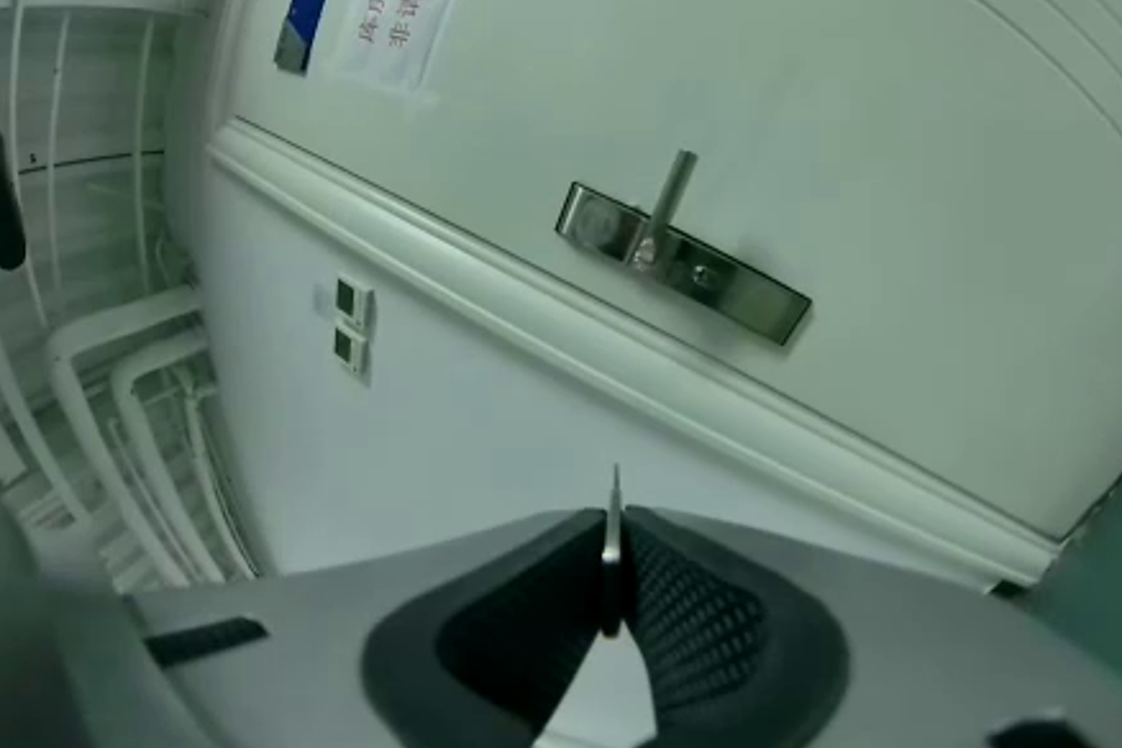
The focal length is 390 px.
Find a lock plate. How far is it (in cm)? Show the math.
Location: (682, 262)
Opposite edges: (563, 205), (799, 325)
Apparent size = sqrt((799 - 563)^2 + (325 - 205)^2) = 265 px
Physical size ≈ 32.6 cm
Depth = focal length * physical size / apparent size = 390 * 32.6 / 265 = 48.0 cm
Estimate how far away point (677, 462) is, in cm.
56.3
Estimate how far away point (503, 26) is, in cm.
42.2
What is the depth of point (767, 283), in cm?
44.0
